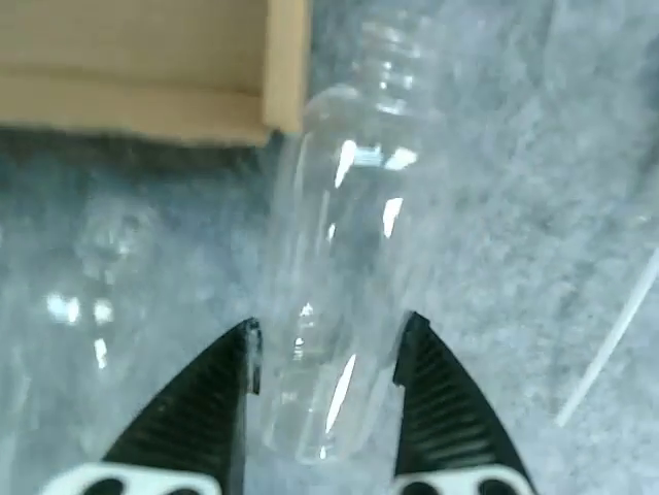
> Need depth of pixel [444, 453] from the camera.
8.3cm.
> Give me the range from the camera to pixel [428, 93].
11.8cm.
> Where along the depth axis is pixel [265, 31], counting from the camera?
11.3cm.
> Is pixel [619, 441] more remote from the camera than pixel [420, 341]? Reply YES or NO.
YES.
